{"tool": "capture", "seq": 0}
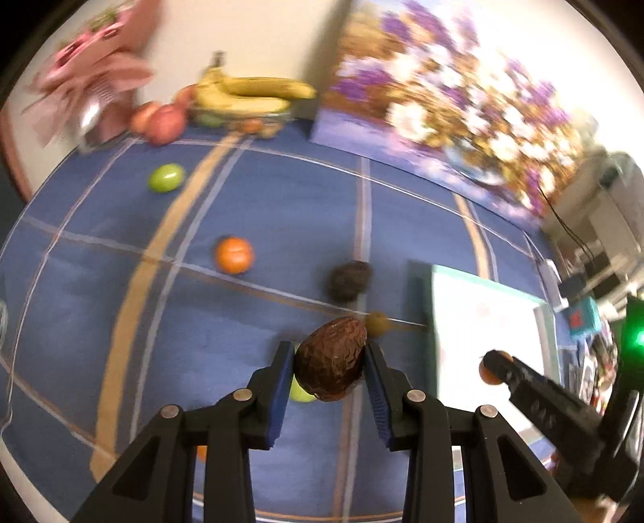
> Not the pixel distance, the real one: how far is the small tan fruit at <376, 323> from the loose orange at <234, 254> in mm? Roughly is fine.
149mm
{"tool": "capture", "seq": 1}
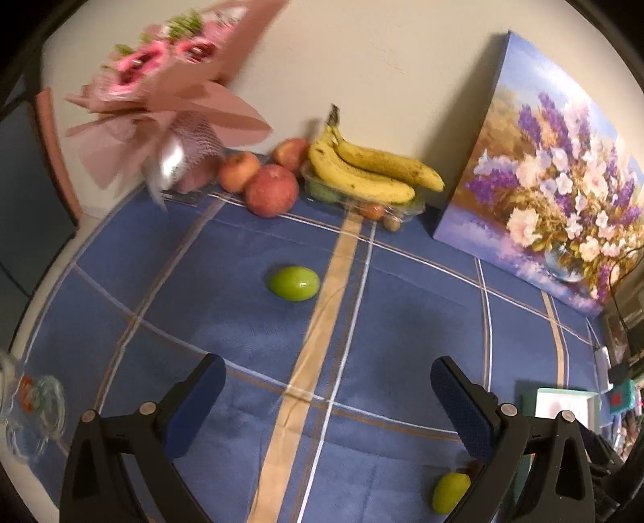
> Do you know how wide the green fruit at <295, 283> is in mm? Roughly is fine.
38mm
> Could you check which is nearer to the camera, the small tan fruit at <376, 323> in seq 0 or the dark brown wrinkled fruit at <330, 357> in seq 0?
the dark brown wrinkled fruit
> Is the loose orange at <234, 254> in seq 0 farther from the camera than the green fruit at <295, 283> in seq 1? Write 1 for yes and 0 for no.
0
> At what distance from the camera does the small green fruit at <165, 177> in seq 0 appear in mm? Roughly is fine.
241mm
